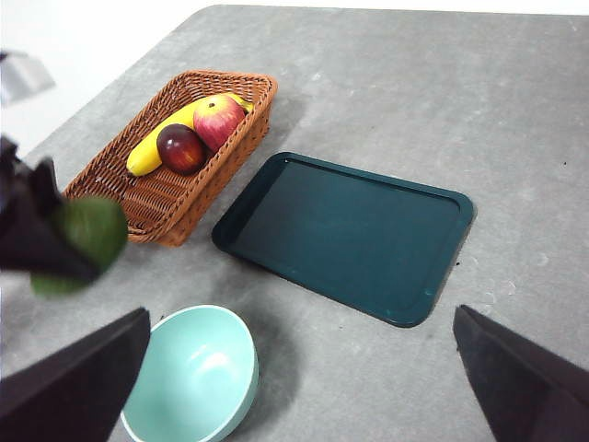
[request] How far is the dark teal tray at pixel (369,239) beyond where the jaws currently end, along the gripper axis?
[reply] Roughly 30.2cm.
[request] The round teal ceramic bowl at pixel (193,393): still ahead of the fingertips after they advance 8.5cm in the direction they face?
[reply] Yep.
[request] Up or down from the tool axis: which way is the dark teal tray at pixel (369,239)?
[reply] Down.
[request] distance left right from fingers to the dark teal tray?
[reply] 7.2cm to the right.
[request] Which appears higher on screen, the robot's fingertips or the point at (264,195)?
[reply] The point at (264,195).
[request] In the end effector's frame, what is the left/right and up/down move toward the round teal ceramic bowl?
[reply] 10.0cm to the left, 21.7cm down.
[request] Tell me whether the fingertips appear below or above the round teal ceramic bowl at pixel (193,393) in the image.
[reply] Above.
